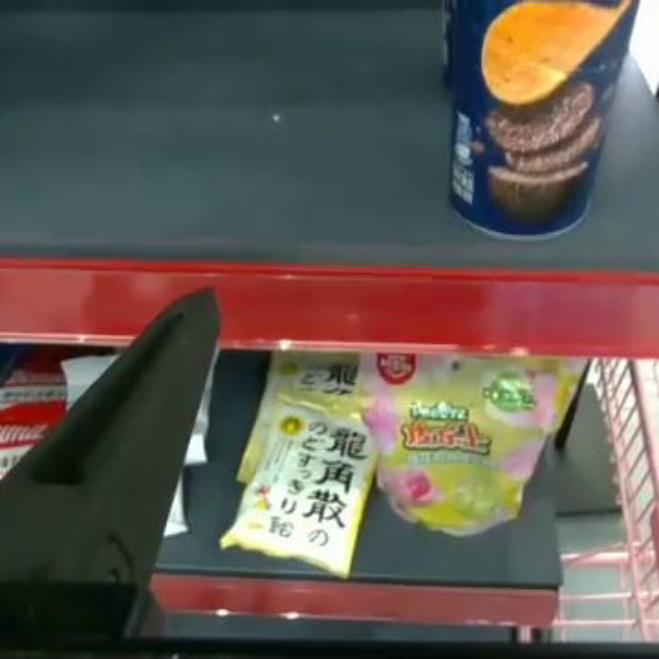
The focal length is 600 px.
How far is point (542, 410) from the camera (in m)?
0.49
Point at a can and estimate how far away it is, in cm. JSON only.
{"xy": [539, 48], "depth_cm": 20.8}
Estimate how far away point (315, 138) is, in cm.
33.6
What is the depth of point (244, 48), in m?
0.44
